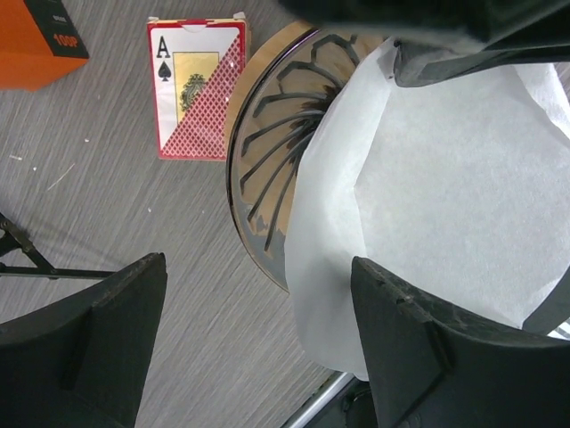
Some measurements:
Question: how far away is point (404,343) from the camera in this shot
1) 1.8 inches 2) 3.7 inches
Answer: 2) 3.7 inches

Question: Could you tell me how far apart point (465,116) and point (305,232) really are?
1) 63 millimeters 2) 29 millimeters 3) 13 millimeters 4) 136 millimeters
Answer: 1) 63 millimeters

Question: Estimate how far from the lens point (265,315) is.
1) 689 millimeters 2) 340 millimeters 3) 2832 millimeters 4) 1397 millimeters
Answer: 2) 340 millimeters

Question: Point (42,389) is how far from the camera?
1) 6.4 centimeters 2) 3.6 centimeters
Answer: 1) 6.4 centimeters

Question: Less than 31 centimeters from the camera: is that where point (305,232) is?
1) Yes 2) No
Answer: 1) Yes

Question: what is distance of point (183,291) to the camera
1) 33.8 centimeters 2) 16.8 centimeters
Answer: 1) 33.8 centimeters

